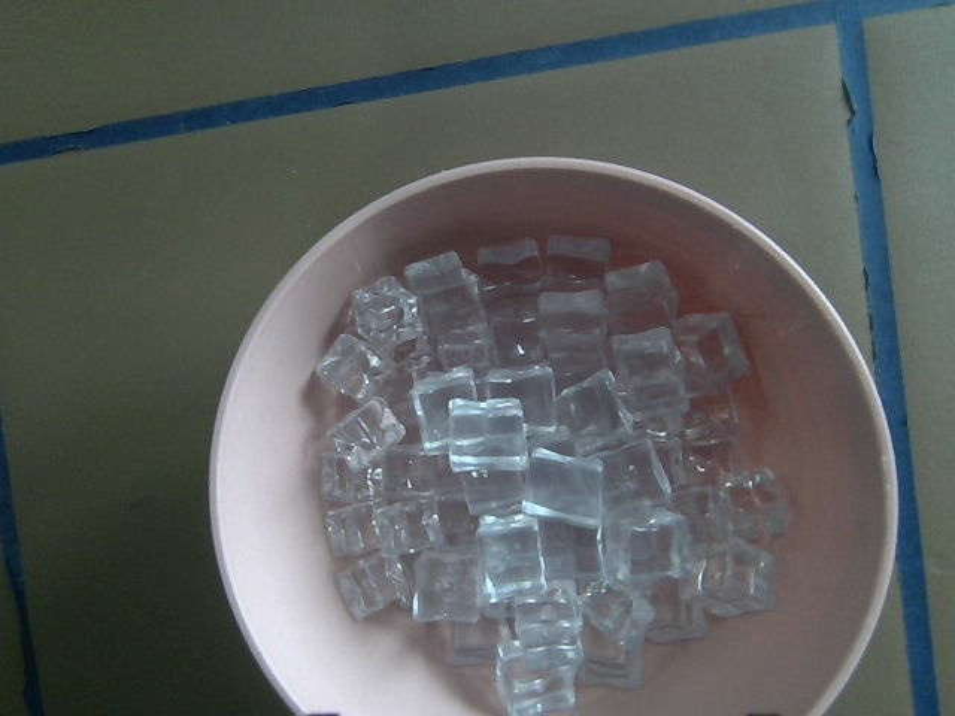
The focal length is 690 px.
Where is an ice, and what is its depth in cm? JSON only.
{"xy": [561, 488], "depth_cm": 24.4}
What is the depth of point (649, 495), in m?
0.241
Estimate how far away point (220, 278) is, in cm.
31.6
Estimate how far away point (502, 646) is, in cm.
25.2
